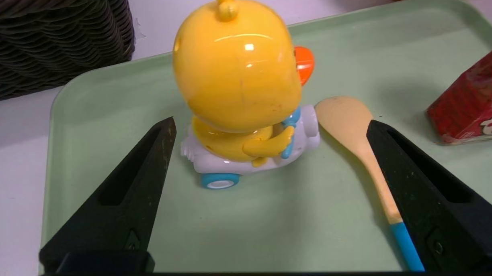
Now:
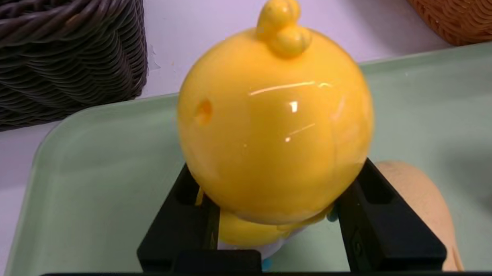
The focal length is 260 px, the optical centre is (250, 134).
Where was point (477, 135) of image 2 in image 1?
[406, 72]
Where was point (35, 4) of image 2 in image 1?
out of view
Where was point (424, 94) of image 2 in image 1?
[367, 43]
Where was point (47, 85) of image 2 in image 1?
[55, 49]
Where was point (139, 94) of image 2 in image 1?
[129, 59]
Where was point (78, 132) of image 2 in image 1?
[82, 92]
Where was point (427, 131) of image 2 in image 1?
[367, 71]
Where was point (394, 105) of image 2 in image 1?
[342, 53]
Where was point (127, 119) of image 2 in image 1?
[122, 79]
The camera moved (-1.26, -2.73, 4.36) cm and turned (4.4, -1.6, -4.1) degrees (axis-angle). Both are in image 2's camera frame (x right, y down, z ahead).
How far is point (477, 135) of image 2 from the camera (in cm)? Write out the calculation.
Same point in image 1: (406, 72)
Lens distortion: small
Corrected for the turn = (406, 72) rotated by (-4.4, 1.6, 4.1) degrees = (417, 103)
Disparity in x = 417 - 477 = -60 px
Pixels from centre = 417 - 250 = 167 px
Depth = (focal length × move right - pixels from centre × move ahead) / disparity = (260 × (-1.26) - 167 × 4.36) / (-60) = (-327.6 - 728.12) / (-60) = -1055.72 / (-60) = 17.6 cm
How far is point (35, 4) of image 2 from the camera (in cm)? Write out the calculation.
Same point in image 1: out of view, so can't triangulate
Depth by eye ≈ 10.0 cm
